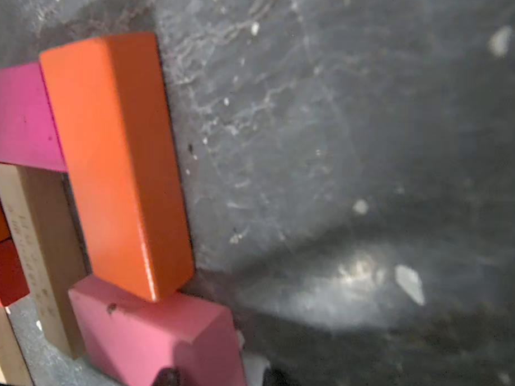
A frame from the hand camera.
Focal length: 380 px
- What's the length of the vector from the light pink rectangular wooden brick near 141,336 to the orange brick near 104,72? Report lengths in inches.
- 2.6 in
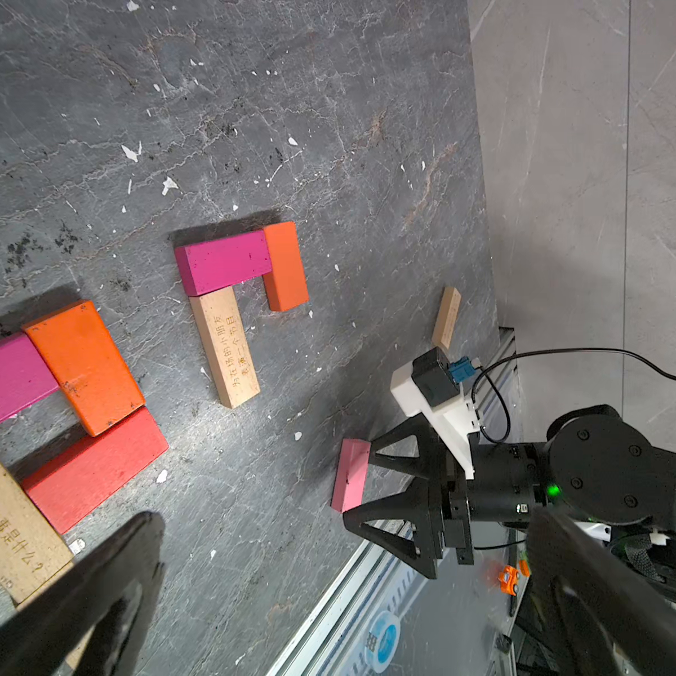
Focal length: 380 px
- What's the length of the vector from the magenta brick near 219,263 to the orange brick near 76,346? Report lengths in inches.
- 3.4 in
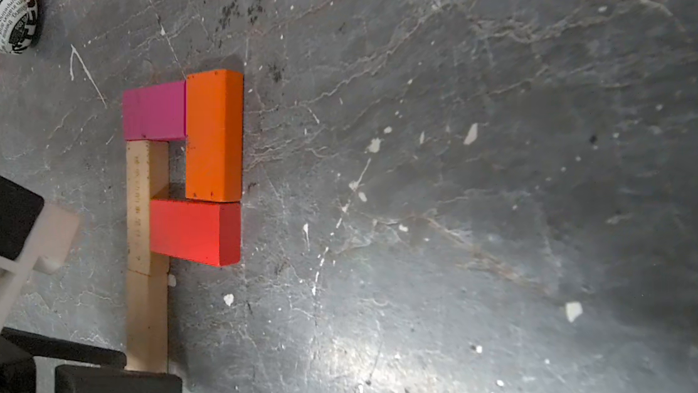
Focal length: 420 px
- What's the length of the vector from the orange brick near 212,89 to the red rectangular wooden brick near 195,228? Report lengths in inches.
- 2.6 in
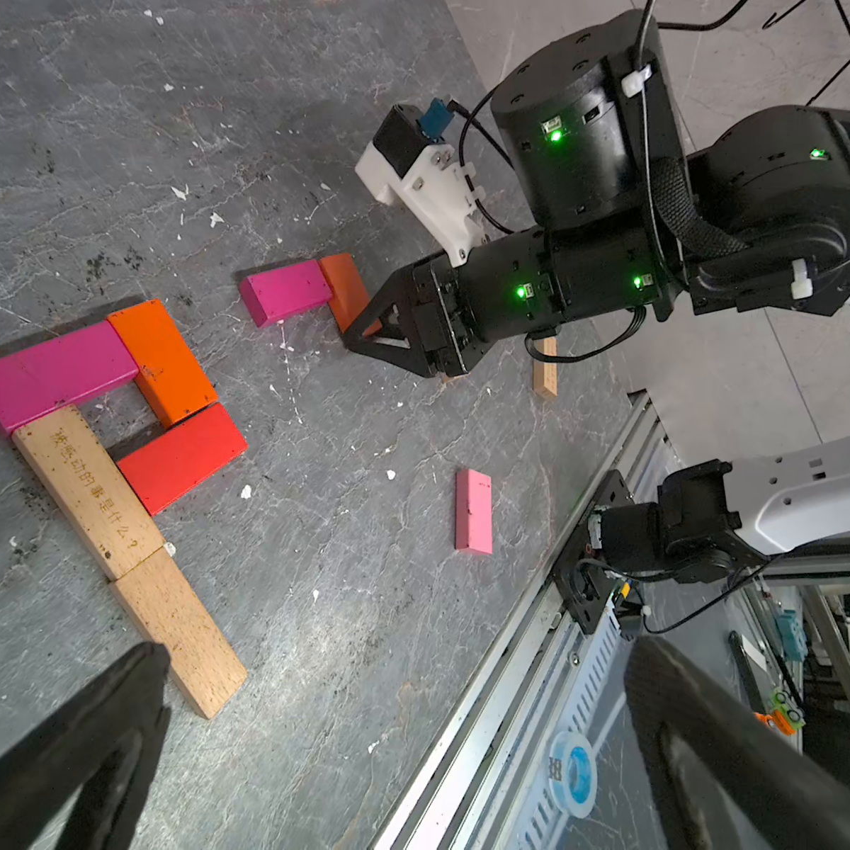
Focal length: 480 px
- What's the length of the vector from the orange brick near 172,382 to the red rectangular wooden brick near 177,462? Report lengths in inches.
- 1.6 in
